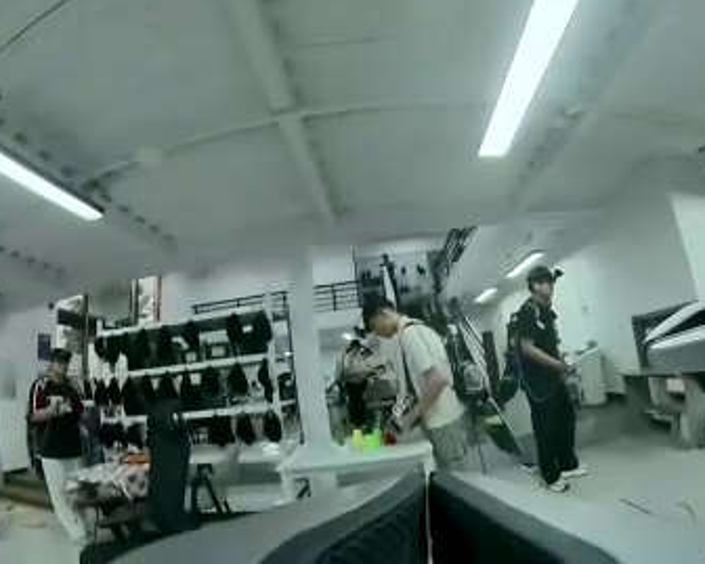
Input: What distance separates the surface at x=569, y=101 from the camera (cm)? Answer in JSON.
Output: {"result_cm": 192.8}
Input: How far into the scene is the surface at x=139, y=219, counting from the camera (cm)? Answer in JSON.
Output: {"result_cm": 308.8}
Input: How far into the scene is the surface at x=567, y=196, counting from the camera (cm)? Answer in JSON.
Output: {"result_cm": 327.7}
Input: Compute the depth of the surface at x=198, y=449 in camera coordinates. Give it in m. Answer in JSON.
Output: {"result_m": 2.605}
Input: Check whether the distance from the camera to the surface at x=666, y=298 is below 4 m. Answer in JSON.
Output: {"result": true}
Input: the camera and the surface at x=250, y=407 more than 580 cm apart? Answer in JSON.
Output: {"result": false}
